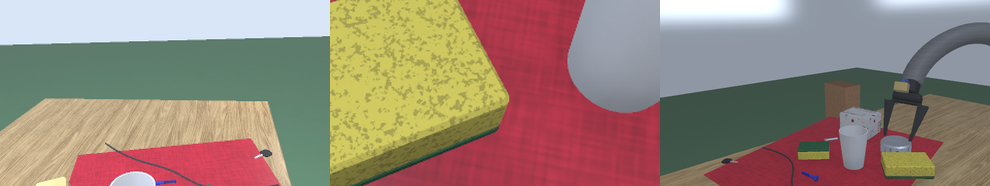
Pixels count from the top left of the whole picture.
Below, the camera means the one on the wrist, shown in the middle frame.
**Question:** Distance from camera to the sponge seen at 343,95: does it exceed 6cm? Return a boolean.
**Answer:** True

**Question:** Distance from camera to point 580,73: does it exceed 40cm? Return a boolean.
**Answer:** False

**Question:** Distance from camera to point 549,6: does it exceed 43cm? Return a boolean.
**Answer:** False

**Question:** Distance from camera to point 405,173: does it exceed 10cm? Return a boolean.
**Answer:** True

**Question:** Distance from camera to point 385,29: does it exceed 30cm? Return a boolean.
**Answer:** False

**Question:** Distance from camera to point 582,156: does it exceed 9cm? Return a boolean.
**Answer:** True

